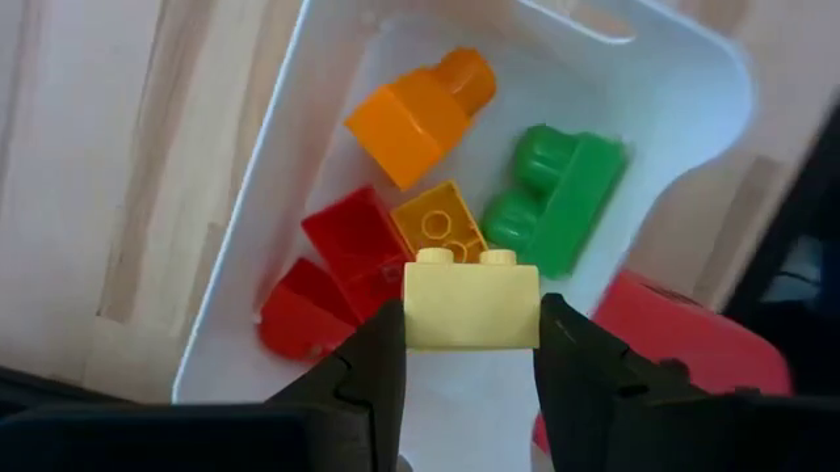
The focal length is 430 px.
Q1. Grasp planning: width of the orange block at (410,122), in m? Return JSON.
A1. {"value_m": 0.030}

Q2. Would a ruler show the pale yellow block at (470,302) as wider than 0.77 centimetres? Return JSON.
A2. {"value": true}

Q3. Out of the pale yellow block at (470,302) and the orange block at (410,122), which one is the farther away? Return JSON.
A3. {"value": "orange block"}

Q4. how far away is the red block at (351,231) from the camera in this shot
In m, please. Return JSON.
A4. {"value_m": 0.176}

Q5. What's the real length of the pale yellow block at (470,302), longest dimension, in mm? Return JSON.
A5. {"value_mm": 31}

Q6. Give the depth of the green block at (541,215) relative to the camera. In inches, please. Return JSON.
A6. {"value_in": 7.2}

